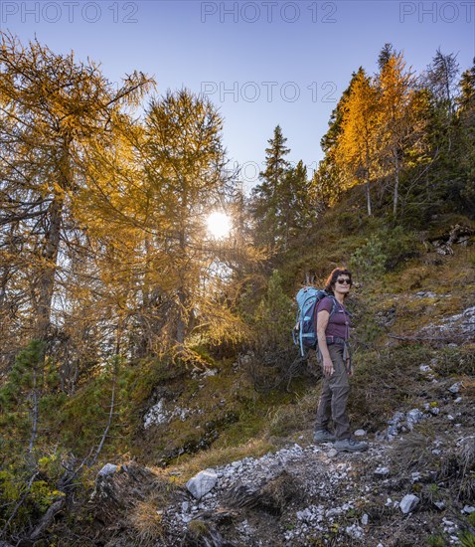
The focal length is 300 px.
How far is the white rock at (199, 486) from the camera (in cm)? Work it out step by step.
Endpoints: (189, 493), (216, 473)
True size ≈ 33.5 cm
Size in the image = √((216 − 189)² + (493 − 473)²) = 34 px
Distance from the camera = focal length × true size / size in the image = 300 × 33.5 / 34 = 295.6 cm
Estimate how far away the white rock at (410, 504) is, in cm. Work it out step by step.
Endpoints: (401, 512), (417, 496)
True size ≈ 17.5 cm
Size in the image = √((417 − 401)² + (512 − 496)²) = 23 px
Distance from the camera = focal length × true size / size in the image = 300 × 17.5 / 23 = 228.3 cm
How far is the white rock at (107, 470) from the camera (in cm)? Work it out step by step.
Endpoints: (101, 477), (114, 464)
True size ≈ 18.0 cm
Size in the image = √((114 − 101)² + (477 − 464)²) = 18 px
Distance from the camera = focal length × true size / size in the image = 300 × 18.0 / 18 = 300.0 cm
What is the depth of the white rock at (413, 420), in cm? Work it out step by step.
Endpoints: (421, 411), (406, 426)
True size ≈ 25.6 cm
Size in the image = √((421 − 406)² + (426 − 411)²) = 21 px
Distance from the camera = focal length × true size / size in the image = 300 × 25.6 / 21 = 365.7 cm
